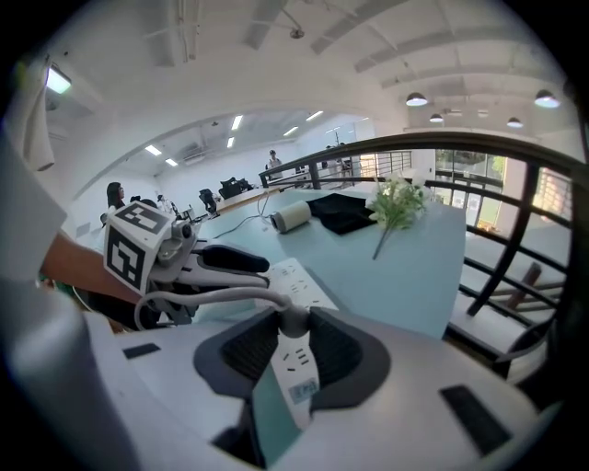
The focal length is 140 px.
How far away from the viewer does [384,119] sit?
341.5cm

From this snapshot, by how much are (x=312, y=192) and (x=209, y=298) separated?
840mm

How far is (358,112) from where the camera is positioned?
289.0 centimetres

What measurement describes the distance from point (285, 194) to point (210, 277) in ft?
3.05

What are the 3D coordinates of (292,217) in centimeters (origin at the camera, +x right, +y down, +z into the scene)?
(-1.2, -5.7, 40.7)

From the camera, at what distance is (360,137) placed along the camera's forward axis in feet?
12.88

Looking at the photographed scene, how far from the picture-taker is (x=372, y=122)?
134.28 inches

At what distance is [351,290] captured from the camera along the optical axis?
7.74 inches

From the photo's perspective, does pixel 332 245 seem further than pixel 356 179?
No

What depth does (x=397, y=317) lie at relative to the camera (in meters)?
0.14

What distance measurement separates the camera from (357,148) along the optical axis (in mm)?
724

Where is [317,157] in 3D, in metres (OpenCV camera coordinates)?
(0.175, -0.663, 1.067)

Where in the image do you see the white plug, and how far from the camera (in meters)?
(293, 321), 0.099 meters

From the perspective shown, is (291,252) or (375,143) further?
(375,143)

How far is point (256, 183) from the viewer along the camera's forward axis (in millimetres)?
5428

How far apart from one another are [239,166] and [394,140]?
5901 millimetres

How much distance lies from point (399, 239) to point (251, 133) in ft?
20.61
